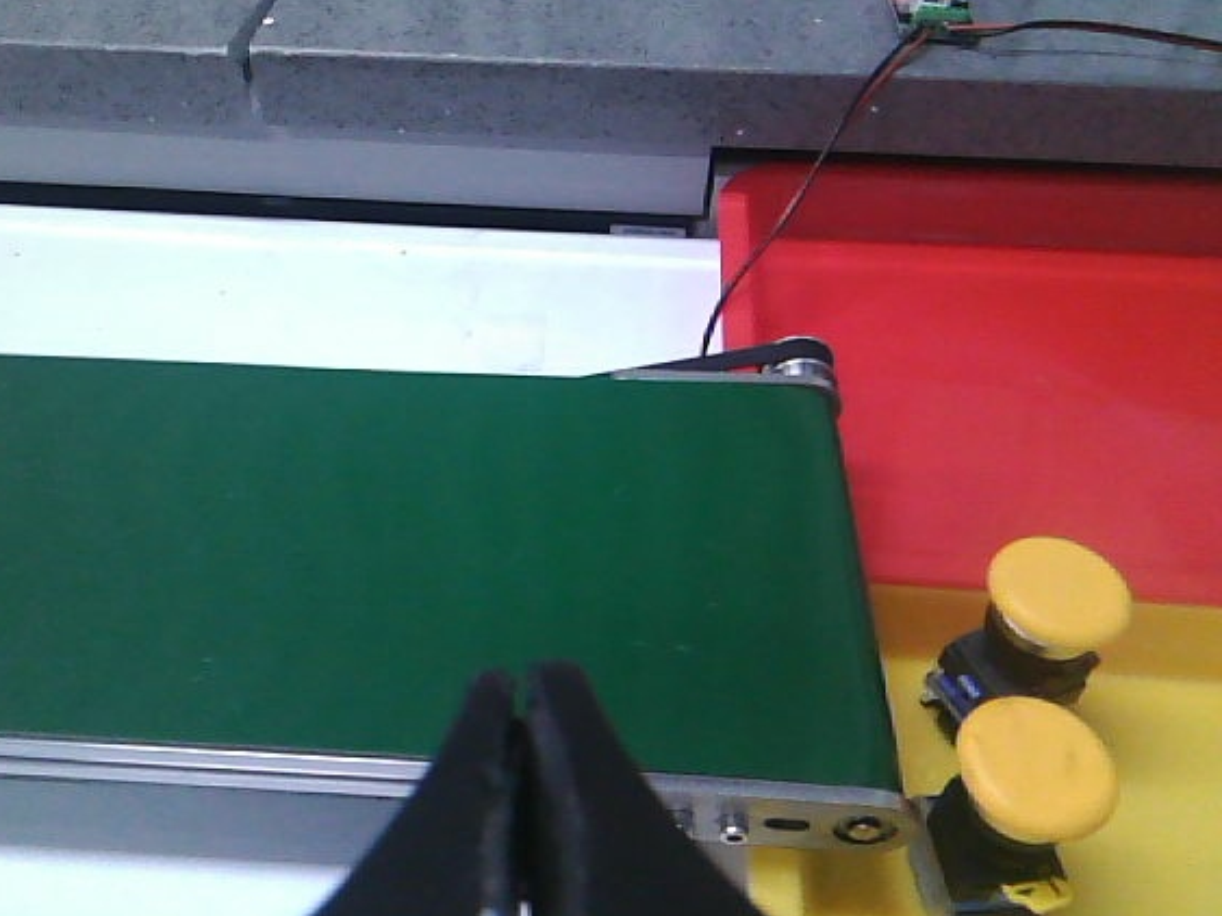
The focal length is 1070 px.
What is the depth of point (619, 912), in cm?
6.9
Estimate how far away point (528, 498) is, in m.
0.339
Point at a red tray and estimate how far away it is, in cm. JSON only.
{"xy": [1021, 320], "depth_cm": 49.5}
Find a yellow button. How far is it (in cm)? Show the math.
Location: (1036, 767)
Endpoints: (1023, 698), (1052, 843)
Apparent span = √((1052 - 1023)² + (843 - 698)²) = 148 px
Actual span ≈ 3.6 cm
Distance from the camera = focal length × actual span / apparent span = 1070 × 3.6 / 148 = 26.0 cm
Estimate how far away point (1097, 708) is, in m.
0.361
